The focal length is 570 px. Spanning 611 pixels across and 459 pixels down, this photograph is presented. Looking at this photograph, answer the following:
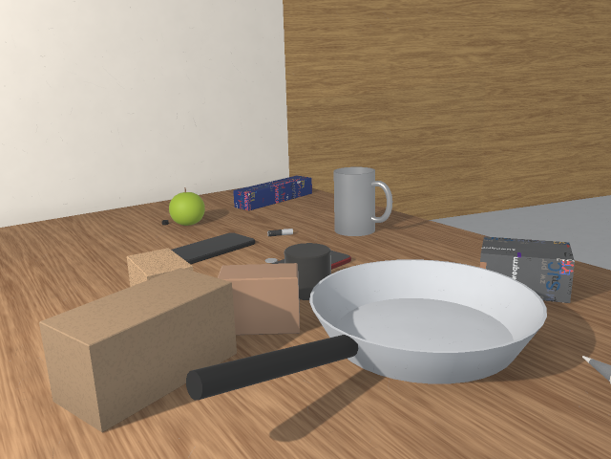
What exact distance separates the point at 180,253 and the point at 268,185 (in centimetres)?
38.4

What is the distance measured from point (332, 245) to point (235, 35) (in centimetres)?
62.6

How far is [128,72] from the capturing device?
117.3cm

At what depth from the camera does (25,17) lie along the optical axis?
3.426 ft

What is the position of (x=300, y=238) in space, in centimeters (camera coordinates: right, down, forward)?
(-0.9, 1.6, 97.0)

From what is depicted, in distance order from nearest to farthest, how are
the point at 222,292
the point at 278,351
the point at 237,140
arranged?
1. the point at 278,351
2. the point at 222,292
3. the point at 237,140

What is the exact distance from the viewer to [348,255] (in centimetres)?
85.2

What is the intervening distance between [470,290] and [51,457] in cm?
47.8

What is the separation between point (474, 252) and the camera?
87.4 centimetres

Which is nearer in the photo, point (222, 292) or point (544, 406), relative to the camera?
point (544, 406)

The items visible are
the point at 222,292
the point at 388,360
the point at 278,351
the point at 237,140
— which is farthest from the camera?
the point at 237,140

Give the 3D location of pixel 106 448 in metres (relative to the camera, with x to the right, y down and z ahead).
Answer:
(-0.158, 0.174, 0.445)

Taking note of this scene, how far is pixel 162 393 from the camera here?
51.2cm

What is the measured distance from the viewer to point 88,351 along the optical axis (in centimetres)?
44.4

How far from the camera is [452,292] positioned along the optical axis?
0.694m

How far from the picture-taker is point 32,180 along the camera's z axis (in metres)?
1.113

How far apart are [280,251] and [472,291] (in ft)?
1.079

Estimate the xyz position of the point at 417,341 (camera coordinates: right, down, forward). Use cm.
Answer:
(11.7, 11.7, 59.6)

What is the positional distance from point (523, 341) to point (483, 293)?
154mm

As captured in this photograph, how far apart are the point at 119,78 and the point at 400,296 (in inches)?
31.09

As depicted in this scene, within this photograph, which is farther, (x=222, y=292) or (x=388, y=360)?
(x=222, y=292)

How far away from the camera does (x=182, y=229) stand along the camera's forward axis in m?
1.049
